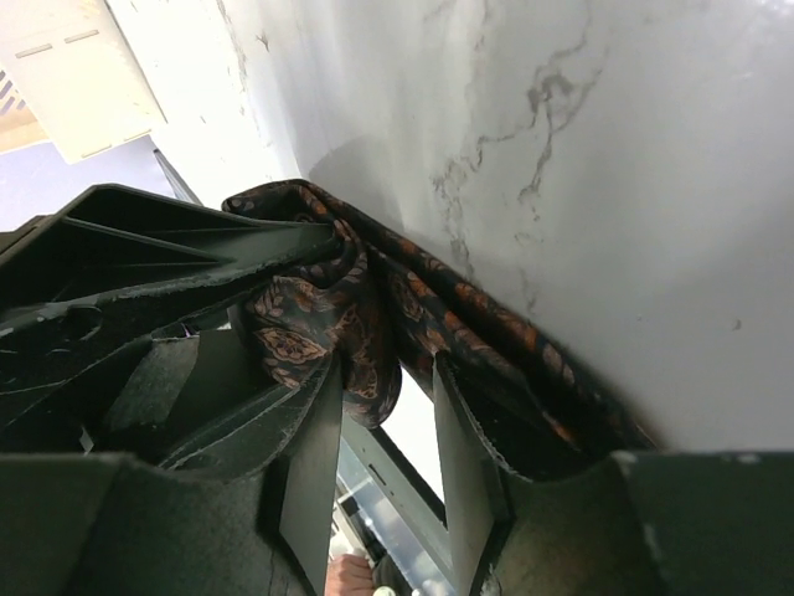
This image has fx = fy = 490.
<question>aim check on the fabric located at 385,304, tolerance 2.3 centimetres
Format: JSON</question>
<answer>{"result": true}</answer>
